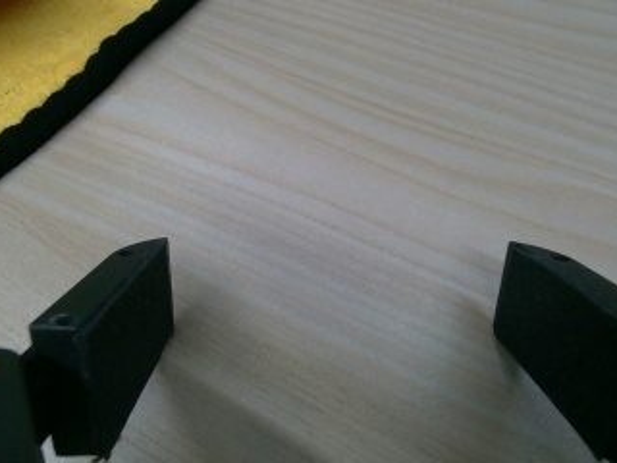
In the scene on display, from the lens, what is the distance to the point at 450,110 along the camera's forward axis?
140 millimetres

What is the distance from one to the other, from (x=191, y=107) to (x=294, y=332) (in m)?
0.083

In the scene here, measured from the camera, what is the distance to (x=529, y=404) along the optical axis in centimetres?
9.6

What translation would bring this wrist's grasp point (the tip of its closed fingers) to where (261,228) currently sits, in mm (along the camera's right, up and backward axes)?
(-18, 7, -3)

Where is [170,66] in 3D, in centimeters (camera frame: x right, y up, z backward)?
(-4.9, 5.9, -14.7)

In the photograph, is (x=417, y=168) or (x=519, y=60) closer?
(x=417, y=168)

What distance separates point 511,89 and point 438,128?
1.31 inches

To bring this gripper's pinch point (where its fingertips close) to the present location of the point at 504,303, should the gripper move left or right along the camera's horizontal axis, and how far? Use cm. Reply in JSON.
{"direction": "right", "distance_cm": 3.7}

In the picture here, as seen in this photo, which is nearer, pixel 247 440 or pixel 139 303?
pixel 139 303

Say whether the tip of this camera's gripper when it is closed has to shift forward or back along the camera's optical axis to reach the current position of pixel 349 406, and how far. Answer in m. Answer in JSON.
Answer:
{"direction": "back", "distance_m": 0.018}

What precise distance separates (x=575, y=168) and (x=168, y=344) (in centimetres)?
12.7

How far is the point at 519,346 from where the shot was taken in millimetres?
88

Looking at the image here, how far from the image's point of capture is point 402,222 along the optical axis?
0.118 m

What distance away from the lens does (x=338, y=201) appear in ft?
0.397

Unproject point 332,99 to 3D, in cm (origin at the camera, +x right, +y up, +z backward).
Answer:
(0.8, 4.4, -14.1)

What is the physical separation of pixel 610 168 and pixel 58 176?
0.166 metres

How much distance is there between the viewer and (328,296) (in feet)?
0.350

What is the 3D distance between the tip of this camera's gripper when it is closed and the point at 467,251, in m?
0.038

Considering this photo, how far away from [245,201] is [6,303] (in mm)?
66

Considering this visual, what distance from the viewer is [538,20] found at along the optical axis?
0.539 ft

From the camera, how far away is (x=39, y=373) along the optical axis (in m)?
0.053

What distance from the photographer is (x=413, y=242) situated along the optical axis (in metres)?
0.115

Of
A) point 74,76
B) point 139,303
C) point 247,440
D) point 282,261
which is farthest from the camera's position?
point 74,76

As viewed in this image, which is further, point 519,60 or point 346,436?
point 519,60

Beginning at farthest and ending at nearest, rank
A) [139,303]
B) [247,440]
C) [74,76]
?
[74,76]
[247,440]
[139,303]

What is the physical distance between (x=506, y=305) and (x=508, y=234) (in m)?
0.035

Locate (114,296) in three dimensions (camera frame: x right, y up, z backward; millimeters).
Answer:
(-29, -10, -62)
